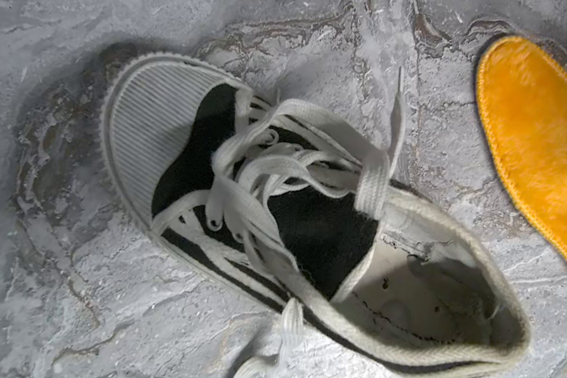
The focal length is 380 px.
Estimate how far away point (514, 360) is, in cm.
17.2
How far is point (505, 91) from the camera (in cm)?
25.0
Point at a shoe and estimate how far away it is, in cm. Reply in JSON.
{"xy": [260, 189], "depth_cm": 15.6}
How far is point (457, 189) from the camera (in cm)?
25.0
